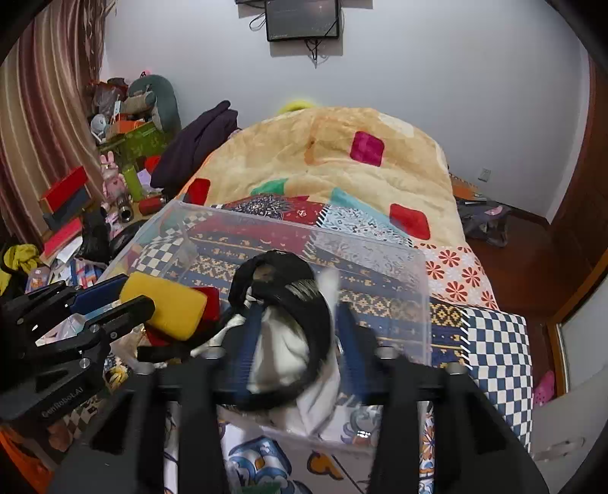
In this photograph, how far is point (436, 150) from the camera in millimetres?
569

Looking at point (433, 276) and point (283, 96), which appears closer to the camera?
point (433, 276)

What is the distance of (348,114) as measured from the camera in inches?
22.65

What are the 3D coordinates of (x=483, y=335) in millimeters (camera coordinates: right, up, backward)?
(210, -94, -190)

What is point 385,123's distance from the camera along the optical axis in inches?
21.93

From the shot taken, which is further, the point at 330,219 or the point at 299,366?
the point at 330,219

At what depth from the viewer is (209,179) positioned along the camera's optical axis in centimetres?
58.9

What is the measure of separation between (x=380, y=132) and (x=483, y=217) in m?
0.881

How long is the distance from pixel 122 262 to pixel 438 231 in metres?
0.508

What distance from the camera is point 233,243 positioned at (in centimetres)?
28.3

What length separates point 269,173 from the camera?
0.567m

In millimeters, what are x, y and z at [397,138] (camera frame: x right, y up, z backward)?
(276, 311, -551)

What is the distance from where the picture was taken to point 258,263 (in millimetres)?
163

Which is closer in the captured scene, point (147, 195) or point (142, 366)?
point (142, 366)

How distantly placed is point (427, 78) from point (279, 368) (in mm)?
1500

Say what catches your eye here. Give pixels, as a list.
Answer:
- screen (302, 18)
- cluttered floor (76, 235)

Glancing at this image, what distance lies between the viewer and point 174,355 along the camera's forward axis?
0.139 m

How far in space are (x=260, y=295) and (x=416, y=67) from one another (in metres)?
1.457
